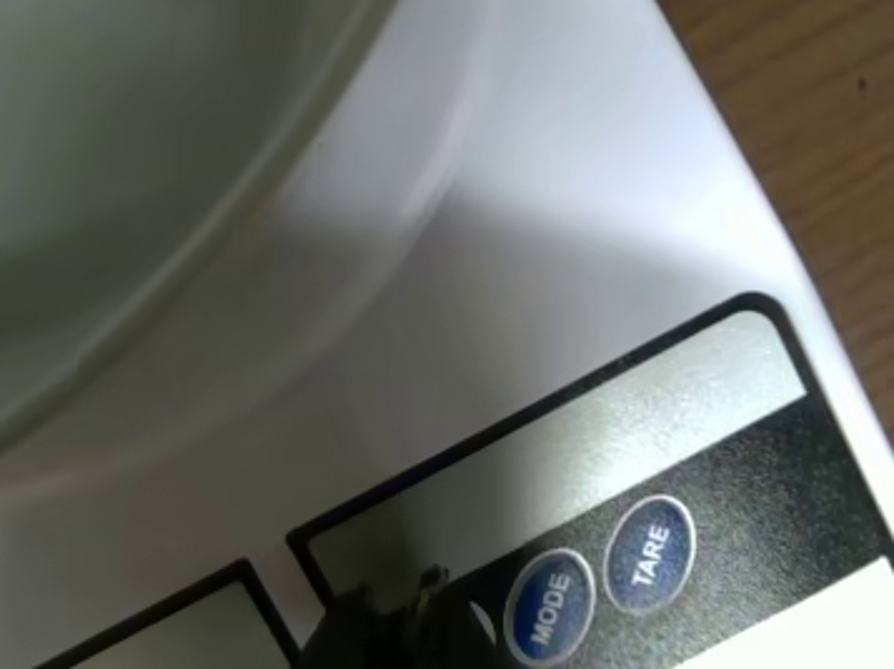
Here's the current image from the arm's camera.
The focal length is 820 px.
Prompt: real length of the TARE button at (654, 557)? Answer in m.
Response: 0.016 m

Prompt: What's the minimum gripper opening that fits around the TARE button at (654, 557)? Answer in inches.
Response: 0.4 in

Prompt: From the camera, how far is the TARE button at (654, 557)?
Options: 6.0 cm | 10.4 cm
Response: 10.4 cm

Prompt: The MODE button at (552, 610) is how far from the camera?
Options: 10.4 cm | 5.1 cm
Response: 10.4 cm

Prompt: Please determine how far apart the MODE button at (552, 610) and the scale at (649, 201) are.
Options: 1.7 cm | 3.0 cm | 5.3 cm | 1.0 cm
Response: 5.3 cm

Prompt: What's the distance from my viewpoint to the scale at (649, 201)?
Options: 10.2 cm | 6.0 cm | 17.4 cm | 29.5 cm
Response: 10.2 cm

